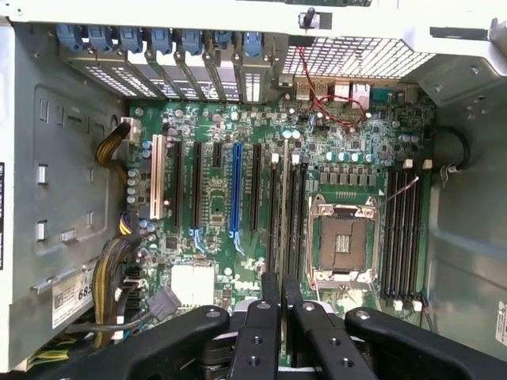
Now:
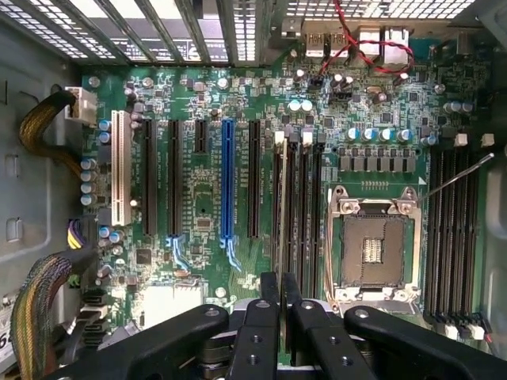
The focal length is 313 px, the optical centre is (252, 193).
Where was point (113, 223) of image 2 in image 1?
[151, 217]
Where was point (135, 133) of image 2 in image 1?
[168, 150]
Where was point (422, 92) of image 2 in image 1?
[383, 126]
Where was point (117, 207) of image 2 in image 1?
[154, 205]
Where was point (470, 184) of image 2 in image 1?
[416, 196]
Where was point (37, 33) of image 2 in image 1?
[105, 81]
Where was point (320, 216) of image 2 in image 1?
[304, 216]
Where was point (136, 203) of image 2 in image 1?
[168, 203]
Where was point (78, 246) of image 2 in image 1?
[129, 232]
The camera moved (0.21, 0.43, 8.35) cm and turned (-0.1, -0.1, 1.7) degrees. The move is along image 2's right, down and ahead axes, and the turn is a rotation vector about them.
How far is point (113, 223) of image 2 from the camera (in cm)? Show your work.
In image 1: (151, 217)
Lens distortion: small
With the camera's turn undone = (151, 217) rotated by (0.1, 0.1, -1.7) degrees = (152, 219)
Shift in x = 152 - 113 = 39 px
Pixels from centre = 152 - 252 = -100 px
Depth = (focal length * move right - pixels from centre * move ahead) / shift = (313 * 0.21 - (-100) * 8.35) / 39 = (65.73 - (-835)) / 39 = 900.73 / 39 = 23.1 cm
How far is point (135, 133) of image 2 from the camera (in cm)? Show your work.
In image 1: (168, 150)
Lens distortion: small
With the camera's turn undone = (168, 150) rotated by (0.1, 0.1, -1.7) degrees = (167, 152)
Shift in x = 167 - 135 = 32 px
Pixels from centre = 167 - 252 = -85 px
Depth = (focal length * move right - pixels from centre * move ahead) / shift = (313 * 0.21 - (-85) * 8.35) / 32 = (65.73 - (-709.75)) / 32 = 775.48 / 32 = 24.2 cm
